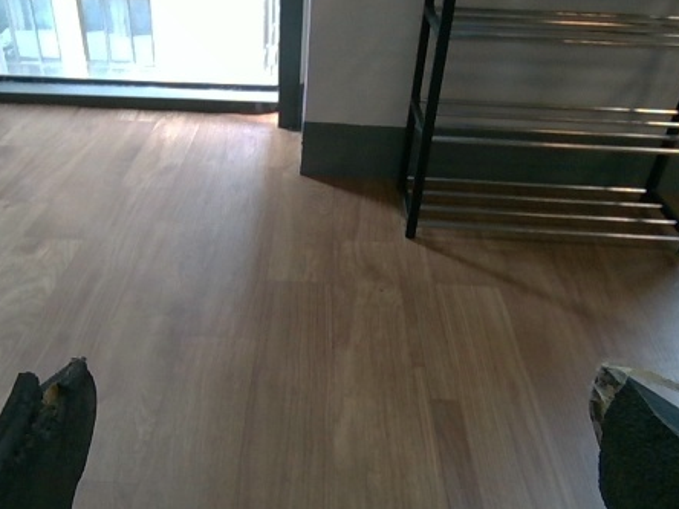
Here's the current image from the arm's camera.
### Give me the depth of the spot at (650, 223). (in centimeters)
Its depth is about 115.0 cm.

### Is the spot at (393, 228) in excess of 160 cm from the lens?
Nope.

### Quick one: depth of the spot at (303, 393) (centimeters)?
Maybe 74.8 cm.

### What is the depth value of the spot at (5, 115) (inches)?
It's 57.4 in away.

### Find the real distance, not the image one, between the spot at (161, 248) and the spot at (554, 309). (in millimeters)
Best guess: 616 mm.

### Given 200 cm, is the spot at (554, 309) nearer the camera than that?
Yep.

